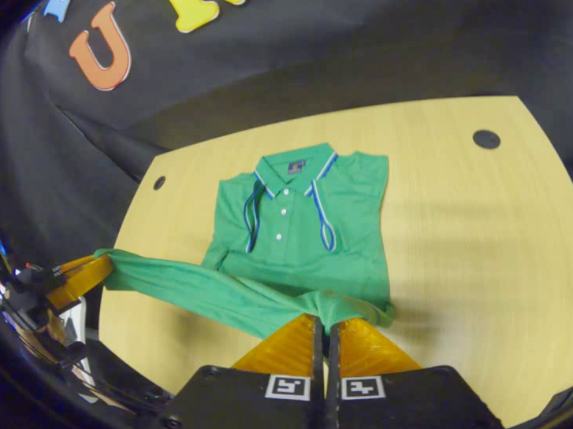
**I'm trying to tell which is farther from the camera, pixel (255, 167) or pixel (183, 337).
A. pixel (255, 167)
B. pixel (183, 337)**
A

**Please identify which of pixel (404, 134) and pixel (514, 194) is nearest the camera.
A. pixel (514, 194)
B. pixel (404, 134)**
A

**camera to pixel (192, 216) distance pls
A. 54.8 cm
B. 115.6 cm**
A

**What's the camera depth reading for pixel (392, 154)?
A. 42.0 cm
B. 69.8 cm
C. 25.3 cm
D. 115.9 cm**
A

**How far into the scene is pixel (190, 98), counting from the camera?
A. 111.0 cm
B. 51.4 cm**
B

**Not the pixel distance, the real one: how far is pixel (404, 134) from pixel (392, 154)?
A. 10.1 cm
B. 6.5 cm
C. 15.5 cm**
B

